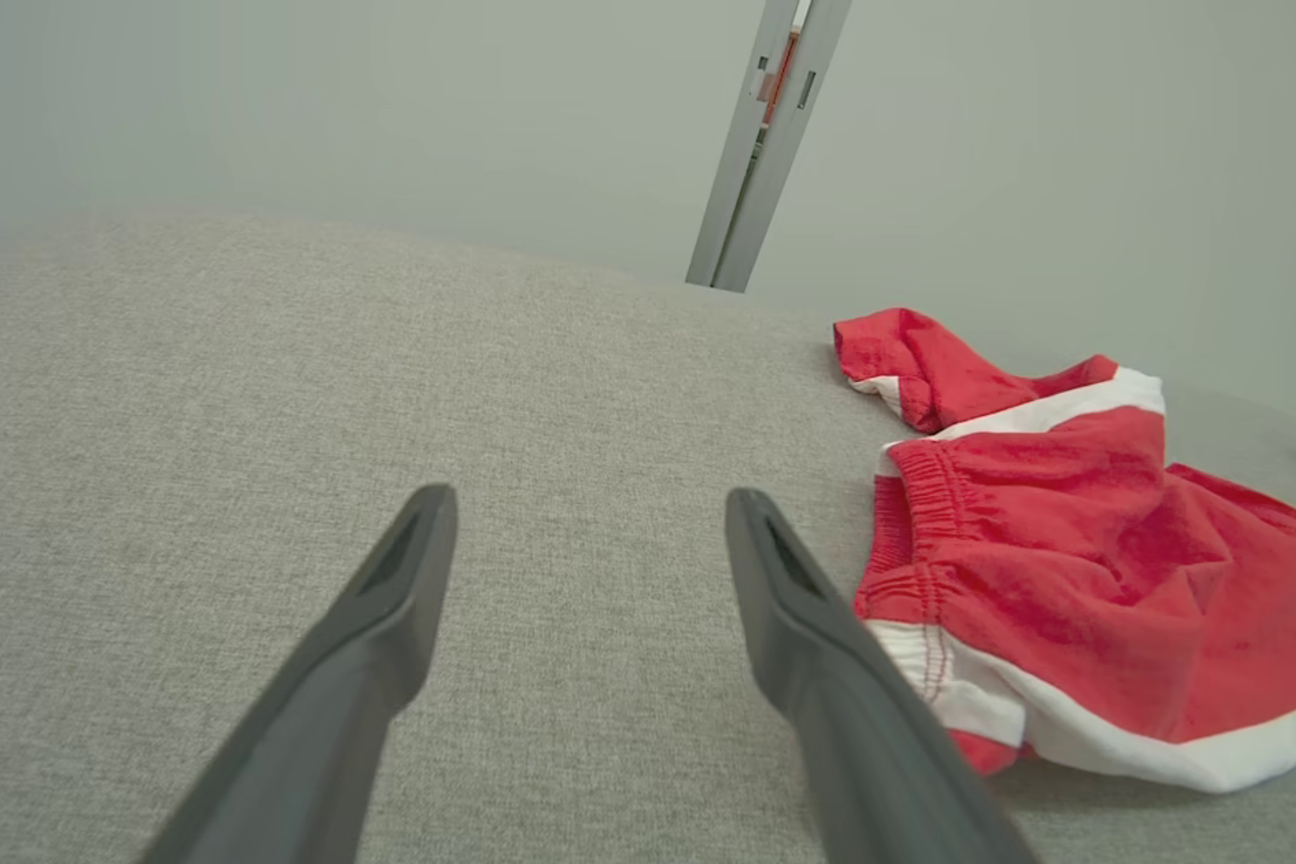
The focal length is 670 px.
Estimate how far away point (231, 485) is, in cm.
23.2
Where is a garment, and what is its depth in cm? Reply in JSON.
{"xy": [1078, 577], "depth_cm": 19.9}
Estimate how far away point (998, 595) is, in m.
0.18
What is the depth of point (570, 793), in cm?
17.7
